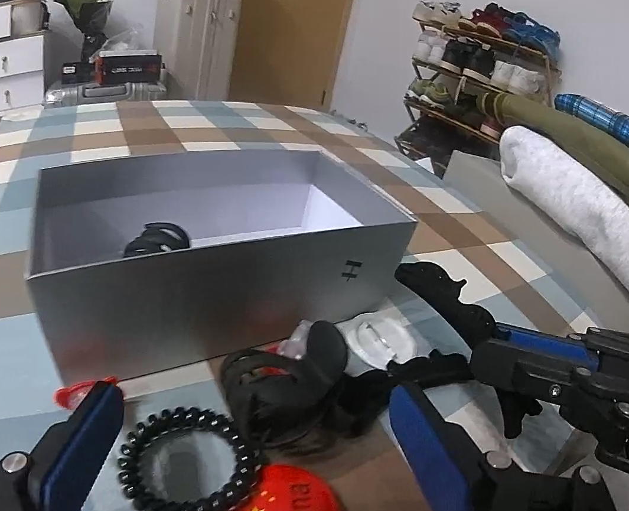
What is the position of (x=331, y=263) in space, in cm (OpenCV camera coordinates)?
(0.8, 0.3, 16.7)

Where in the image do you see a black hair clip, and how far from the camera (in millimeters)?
[291, 383], 118 millimeters

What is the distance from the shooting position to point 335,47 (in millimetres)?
2185

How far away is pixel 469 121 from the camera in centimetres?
140.4

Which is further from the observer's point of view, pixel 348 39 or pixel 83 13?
pixel 348 39

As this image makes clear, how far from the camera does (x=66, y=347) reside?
108 millimetres

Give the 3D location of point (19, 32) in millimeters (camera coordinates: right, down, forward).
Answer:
(-1096, -949, 877)

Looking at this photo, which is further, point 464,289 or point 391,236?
point 464,289

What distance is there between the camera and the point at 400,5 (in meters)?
1.742

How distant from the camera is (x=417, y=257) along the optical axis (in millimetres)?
299

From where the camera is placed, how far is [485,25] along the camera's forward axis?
1134mm

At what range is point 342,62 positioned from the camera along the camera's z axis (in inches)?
88.49

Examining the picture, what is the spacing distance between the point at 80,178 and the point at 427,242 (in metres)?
0.286

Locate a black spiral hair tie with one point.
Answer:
[188,468]

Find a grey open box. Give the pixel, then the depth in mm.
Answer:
(196, 294), 129 mm

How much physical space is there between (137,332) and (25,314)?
0.086m

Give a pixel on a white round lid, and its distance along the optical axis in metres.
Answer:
(380, 338), 0.201 metres

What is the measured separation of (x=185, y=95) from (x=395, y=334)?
1.543 metres

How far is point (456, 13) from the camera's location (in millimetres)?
1256

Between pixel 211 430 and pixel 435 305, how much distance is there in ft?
0.344

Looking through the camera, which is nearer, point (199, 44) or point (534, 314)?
point (534, 314)
